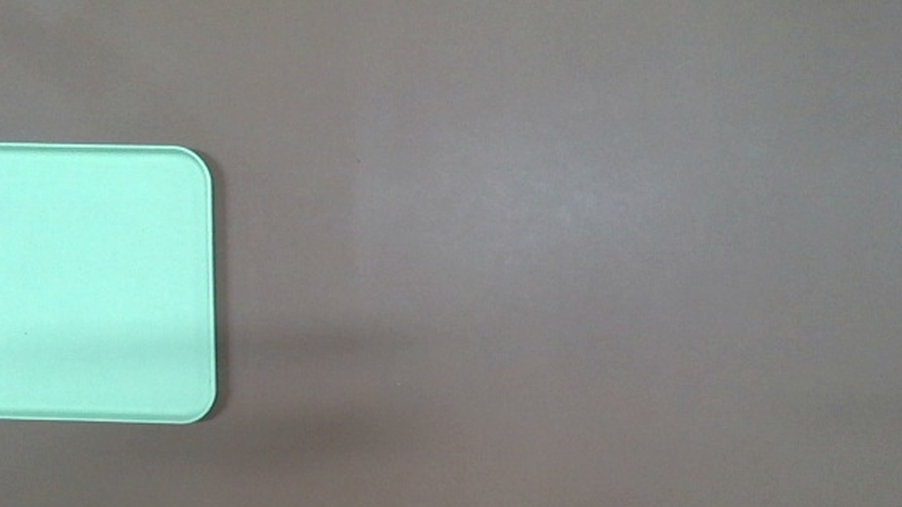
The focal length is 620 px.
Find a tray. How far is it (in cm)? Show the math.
Pixel: (62, 257)
Opposite edges: (61, 418), (66, 144)
Apparent size = √((66 - 61)² + (418 - 144)²) = 274 px
Real size ≈ 26.7 cm
Depth = focal length · real size / apparent size = 620 · 26.7 / 274 = 60.4 cm
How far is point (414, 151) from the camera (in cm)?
57.3
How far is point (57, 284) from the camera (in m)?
0.591
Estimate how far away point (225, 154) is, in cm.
57.6
